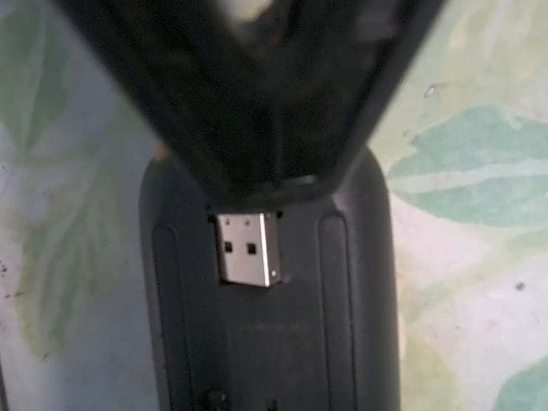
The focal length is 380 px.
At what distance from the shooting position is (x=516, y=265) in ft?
0.288

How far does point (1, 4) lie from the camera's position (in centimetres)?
10.1

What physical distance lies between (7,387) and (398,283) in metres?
0.111

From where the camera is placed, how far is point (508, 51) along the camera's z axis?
0.086 m

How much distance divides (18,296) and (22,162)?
0.035 metres

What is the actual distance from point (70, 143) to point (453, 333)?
107mm

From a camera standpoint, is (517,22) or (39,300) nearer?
(517,22)

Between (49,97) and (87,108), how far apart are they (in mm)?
11

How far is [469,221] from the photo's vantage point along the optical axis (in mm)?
89

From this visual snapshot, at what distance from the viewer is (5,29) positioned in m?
0.102

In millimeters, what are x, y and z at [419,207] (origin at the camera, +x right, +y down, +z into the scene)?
(35, 1, 90)

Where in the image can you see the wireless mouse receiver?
(246, 250)

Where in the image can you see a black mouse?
(271, 359)

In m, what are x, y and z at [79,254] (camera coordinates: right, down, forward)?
(-0.052, 0.013, 0.103)

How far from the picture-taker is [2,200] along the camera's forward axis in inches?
4.15

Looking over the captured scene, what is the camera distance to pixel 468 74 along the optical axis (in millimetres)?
87

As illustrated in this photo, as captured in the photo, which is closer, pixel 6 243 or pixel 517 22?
pixel 517 22

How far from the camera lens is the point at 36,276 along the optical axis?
106 millimetres
